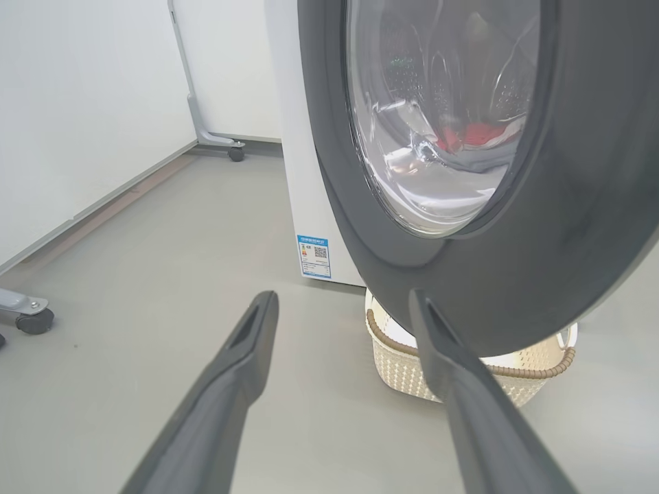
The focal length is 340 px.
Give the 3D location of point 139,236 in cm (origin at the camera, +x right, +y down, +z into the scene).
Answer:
(-50.5, -2.8, 90.4)

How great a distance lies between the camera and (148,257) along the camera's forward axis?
2.727ft

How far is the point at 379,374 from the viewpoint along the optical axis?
0.558 m

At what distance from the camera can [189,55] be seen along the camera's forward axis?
1106 millimetres

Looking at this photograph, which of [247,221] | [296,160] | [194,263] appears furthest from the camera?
[247,221]

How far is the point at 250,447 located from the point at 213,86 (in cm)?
111.0

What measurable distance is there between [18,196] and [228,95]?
67.4cm

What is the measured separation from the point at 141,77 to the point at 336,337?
0.934m

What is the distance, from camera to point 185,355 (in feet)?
1.969

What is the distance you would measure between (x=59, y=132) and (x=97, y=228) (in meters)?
0.264

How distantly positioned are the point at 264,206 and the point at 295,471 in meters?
0.728

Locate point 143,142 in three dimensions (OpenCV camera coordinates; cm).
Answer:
(-56.2, -31.8, 103.7)

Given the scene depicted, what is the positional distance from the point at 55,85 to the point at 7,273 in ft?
1.521

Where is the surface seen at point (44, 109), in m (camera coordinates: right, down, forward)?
(-0.639, -0.310, 0.756)

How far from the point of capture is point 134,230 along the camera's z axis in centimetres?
93.2

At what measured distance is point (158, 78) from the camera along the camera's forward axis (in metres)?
1.040

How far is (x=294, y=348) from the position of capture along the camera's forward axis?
0.607 metres

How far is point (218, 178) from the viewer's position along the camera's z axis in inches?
46.07

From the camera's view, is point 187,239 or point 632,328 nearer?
point 632,328

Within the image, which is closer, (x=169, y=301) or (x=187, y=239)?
(x=169, y=301)

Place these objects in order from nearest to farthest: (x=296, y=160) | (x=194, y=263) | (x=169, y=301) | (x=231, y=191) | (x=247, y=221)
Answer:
(x=296, y=160) < (x=169, y=301) < (x=194, y=263) < (x=247, y=221) < (x=231, y=191)

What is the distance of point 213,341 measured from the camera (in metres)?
0.623

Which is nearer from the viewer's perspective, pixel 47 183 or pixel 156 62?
pixel 47 183
